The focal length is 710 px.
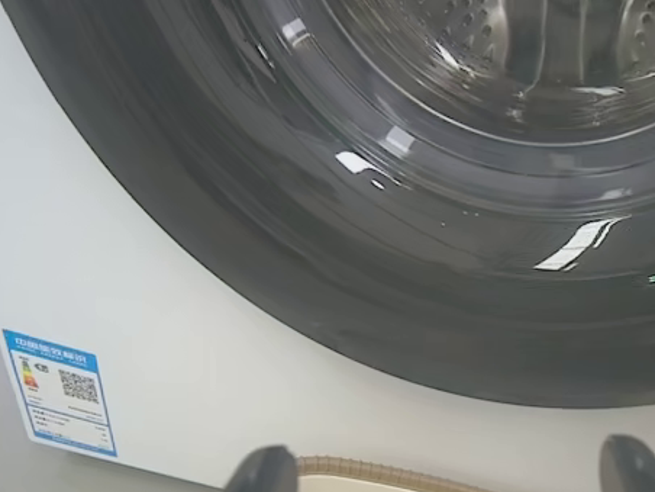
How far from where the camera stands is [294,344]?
464mm

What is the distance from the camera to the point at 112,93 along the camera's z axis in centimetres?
38.2

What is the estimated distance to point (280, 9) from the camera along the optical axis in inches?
15.23

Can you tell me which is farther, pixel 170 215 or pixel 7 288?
pixel 7 288

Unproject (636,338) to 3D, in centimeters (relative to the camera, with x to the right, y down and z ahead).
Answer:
(15.6, 4.5, 34.2)

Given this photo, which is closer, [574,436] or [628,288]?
[628,288]

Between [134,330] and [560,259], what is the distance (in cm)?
28.5

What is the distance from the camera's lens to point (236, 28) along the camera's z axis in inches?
14.95

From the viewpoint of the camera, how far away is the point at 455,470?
0.48m

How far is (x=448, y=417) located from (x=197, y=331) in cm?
17.1

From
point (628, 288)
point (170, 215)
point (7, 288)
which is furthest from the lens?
point (7, 288)

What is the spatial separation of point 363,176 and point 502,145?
0.08 meters

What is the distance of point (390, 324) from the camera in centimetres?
38.8

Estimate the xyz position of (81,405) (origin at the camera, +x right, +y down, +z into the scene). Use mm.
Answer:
(-179, 119, 554)

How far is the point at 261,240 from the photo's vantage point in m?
0.39

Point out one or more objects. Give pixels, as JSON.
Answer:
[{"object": "glass window", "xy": [557, 0]}]

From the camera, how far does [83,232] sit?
468mm

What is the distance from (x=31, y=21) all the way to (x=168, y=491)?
36.7cm
